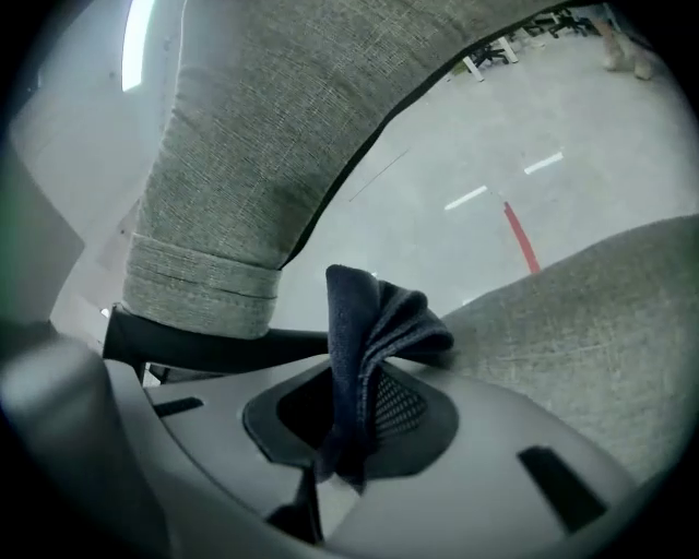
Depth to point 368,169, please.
168.4 cm

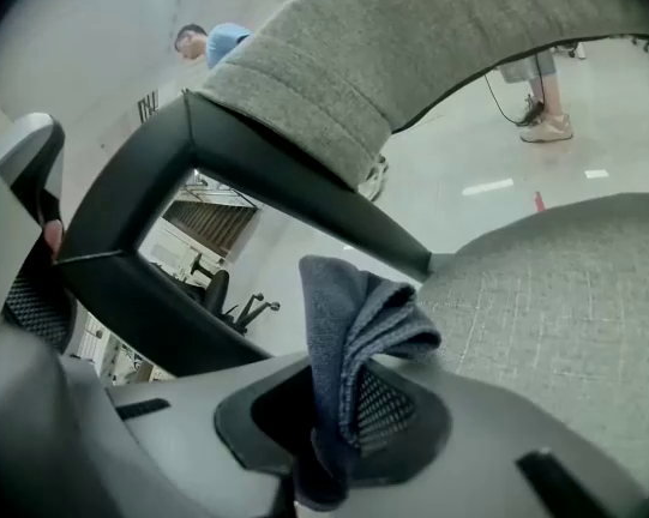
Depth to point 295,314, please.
105.4 cm

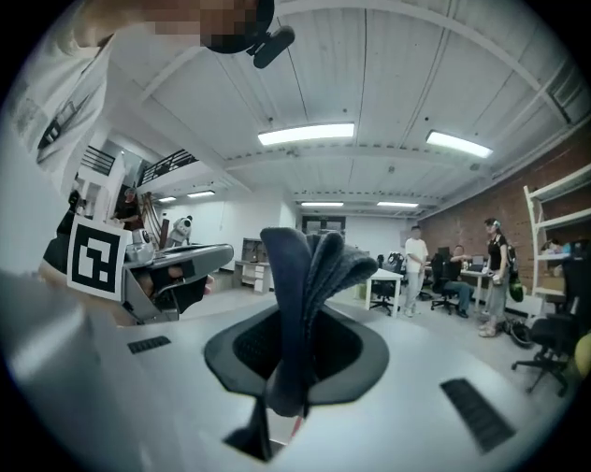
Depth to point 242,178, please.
343.3 cm

